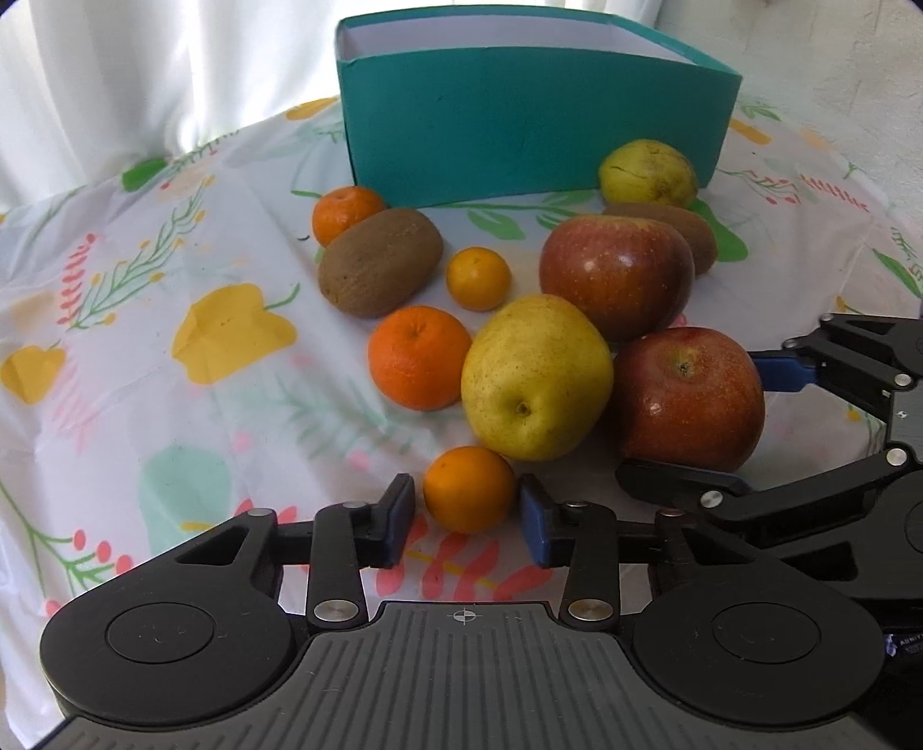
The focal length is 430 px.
**Question:** To tow the apple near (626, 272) toward the nearer side edge of the picture, do you pull it right?
A: no
B: yes
**Answer:** B

**Question:** From which side should air be blown at the apple to move it away from the photo's middle, left or right?
A: right
B: left
**Answer:** B

